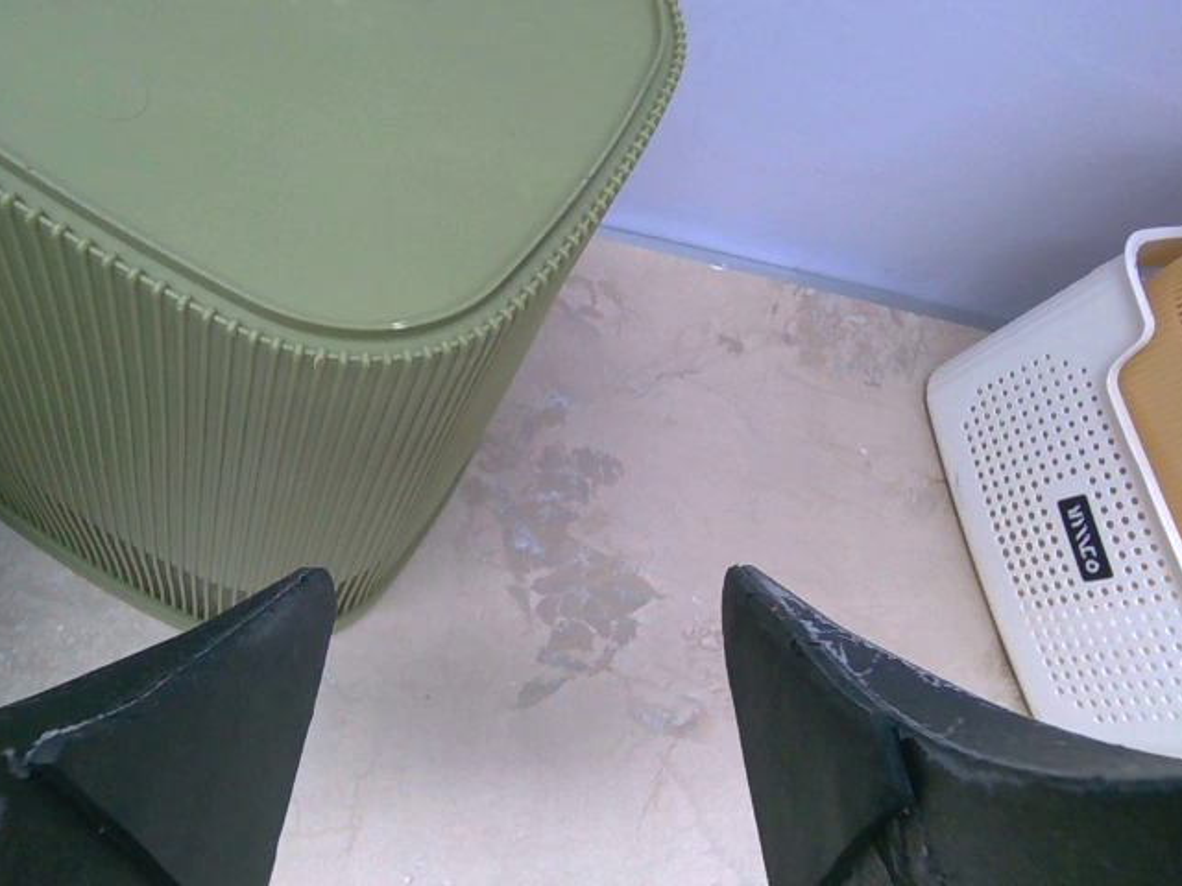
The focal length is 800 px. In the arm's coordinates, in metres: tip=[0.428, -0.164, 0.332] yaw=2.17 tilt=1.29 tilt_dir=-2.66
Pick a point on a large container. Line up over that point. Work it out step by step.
Large container: pixel (215, 220)
Spot straight below the gripper: (321, 729)
Error right in the picture ≈ -0.068 m
Error up in the picture ≈ 0.074 m
Picture right, in the arm's axes = (cos(yaw), sin(yaw)) = (cos(2.17), sin(2.17)) = (-0.564, 0.826)
Picture up, in the arm's axes = (-sin(yaw), cos(yaw)) = (-0.826, -0.564)
Move = error right × picture right + error up × picture up = -0.068 × (-0.564, 0.826) + 0.074 × (-0.826, -0.564) = (-0.023, -0.098) m
Target = tip + move = (0.428, -0.164) + (-0.023, -0.098) = (0.405, -0.262) m
Distance to move = √((-0.023)² + (-0.098)²) = 0.101 m
Lined up before moving (within 0.02 m)? 0.101 ≥ 0.02, so no
